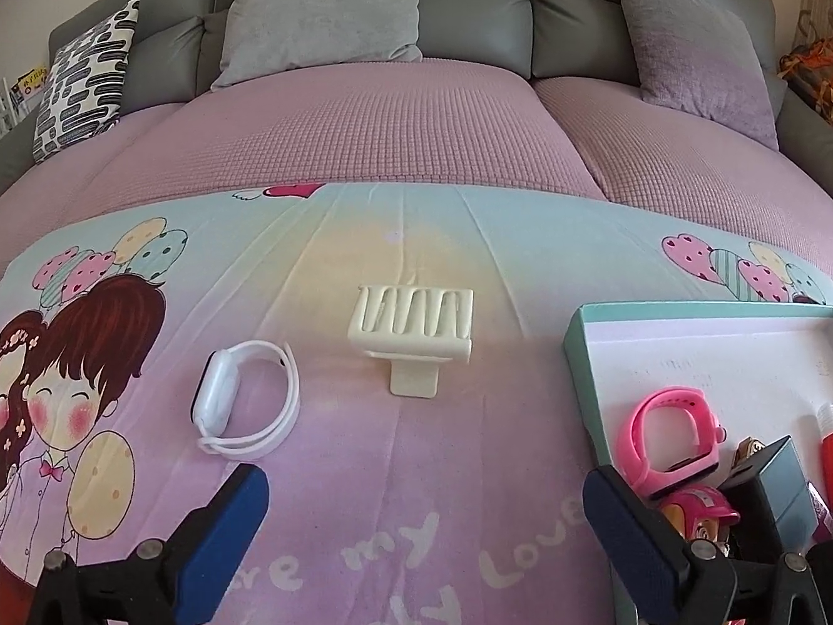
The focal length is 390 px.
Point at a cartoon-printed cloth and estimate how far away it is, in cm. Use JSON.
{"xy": [400, 530], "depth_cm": 15.0}
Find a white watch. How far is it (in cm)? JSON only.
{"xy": [243, 396], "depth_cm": 18.1}
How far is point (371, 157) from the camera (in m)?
0.327
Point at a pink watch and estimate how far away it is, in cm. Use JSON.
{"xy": [673, 437], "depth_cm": 16.3}
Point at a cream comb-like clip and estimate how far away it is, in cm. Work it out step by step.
Location: (411, 324)
Edges: (348, 337), (471, 345)
Apparent span = √((471 - 348)² + (345 - 337)²) = 123 px
Actual span ≈ 4.9 cm
Depth = focal length × actual span / apparent span = 390 × 4.9 / 123 = 15.5 cm
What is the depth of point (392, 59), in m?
0.519
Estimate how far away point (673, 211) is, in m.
0.331
